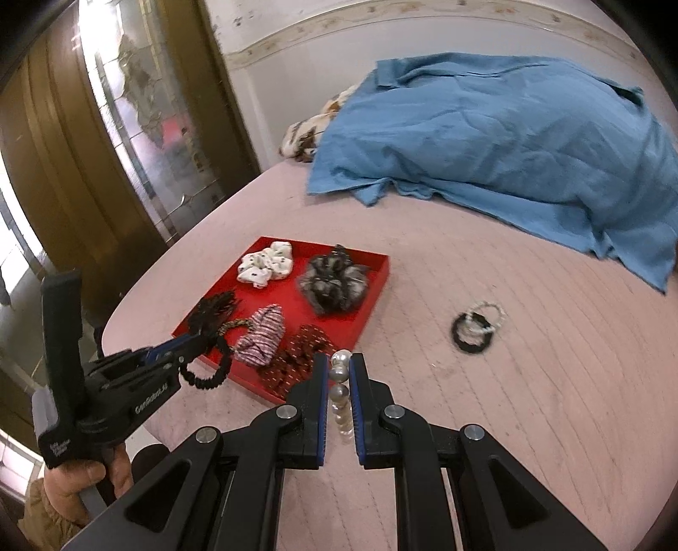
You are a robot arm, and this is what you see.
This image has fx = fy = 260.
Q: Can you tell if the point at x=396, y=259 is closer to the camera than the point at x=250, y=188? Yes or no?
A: Yes.
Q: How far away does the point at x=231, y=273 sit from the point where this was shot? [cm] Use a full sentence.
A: The point at x=231, y=273 lies at roughly 40.2 centimetres from the camera.
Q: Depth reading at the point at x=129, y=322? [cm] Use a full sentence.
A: From where the picture was taken, the point at x=129, y=322 is about 43.5 centimetres away.
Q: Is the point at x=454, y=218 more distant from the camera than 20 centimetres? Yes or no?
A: Yes.
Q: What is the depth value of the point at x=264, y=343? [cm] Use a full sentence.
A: By my estimate, the point at x=264, y=343 is 25.9 centimetres from the camera.
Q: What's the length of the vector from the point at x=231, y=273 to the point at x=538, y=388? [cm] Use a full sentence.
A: The straight-line distance between the point at x=231, y=273 and the point at x=538, y=388 is 46.5 centimetres.
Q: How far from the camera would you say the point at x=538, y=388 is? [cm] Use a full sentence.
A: Relative to the camera, the point at x=538, y=388 sits at a depth of 21.4 centimetres.
